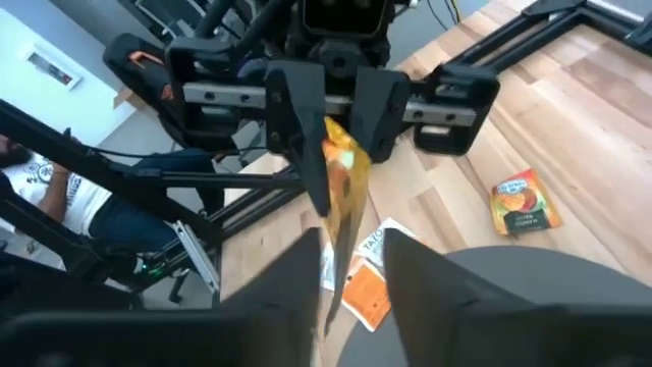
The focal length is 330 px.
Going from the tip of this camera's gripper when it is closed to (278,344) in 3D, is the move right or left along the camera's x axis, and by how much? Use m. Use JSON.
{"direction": "left", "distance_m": 0.017}

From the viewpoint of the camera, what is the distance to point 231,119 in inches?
8.17

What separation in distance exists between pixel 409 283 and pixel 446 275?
13 millimetres

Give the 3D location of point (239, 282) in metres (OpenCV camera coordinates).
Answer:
(-0.152, 0.176, 0.599)

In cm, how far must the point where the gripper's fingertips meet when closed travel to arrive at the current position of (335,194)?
2.3

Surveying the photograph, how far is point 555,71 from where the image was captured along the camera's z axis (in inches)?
18.06

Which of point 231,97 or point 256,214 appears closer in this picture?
point 231,97

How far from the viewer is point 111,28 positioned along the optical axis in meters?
3.919

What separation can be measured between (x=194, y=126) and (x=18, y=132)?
0.429 metres

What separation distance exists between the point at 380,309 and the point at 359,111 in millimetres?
318

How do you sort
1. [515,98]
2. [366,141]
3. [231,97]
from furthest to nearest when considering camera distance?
[515,98] > [231,97] > [366,141]

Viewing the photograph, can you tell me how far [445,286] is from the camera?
67 mm

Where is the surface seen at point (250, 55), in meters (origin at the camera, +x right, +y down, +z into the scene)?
(-0.045, -0.079, 0.200)

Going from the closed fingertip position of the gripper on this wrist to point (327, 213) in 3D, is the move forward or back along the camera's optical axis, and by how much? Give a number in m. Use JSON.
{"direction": "forward", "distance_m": 0.026}

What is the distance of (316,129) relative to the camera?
15.2cm

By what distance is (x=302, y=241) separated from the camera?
9.1cm

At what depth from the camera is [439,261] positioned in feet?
0.262

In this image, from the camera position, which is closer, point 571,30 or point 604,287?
point 604,287

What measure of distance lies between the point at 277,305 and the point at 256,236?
602mm

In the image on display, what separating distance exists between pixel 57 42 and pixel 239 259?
5.046 metres

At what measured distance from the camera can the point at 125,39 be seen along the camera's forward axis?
1.863m

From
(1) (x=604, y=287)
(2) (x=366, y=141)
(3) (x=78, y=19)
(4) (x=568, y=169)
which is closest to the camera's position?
(2) (x=366, y=141)

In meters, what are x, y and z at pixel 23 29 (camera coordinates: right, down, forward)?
(-3.525, -1.847, 3.866)

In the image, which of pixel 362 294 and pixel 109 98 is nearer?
pixel 362 294

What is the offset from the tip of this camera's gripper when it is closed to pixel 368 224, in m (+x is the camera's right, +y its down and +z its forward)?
(0.058, 0.040, 0.394)

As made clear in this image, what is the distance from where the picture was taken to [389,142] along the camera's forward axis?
0.193 metres

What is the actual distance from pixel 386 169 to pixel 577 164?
251 mm
